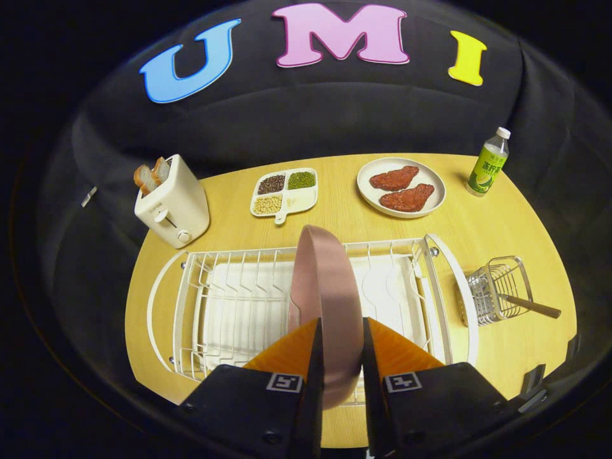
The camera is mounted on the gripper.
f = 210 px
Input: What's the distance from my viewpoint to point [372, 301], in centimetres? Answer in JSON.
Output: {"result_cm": 28.7}
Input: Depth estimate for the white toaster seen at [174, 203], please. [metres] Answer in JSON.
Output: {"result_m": 0.355}
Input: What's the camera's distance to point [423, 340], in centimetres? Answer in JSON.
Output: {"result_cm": 22.8}
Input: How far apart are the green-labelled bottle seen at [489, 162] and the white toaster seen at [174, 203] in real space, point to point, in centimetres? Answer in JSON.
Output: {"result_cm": 65.8}
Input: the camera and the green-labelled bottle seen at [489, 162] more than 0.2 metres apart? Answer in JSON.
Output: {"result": true}
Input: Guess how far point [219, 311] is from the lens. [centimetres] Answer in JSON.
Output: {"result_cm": 32.3}
